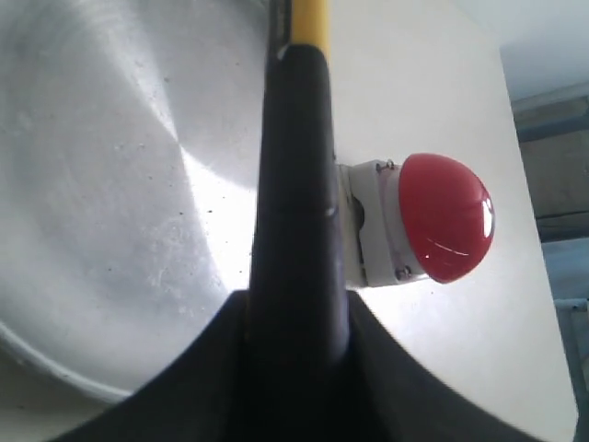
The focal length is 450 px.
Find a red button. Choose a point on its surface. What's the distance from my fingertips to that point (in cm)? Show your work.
Where the fingertips would meet: pixel (299, 321), depth ≈ 12.0 cm
Red button: pixel (444, 202), depth ≈ 28.7 cm
Ahead = object depth - fingertip depth = 28.7 - 12.0 = 16.7 cm
Right of the fingertips ≈ 9.4 cm
Down from the fingertips ≈ -3.1 cm
Distance = √(ahead² + right² + down²) = √(16.7² + 9.4² + (-3.1)²) = 19.4 cm
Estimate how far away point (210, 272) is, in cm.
19.6
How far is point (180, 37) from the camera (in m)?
0.205
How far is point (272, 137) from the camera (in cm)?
9.9
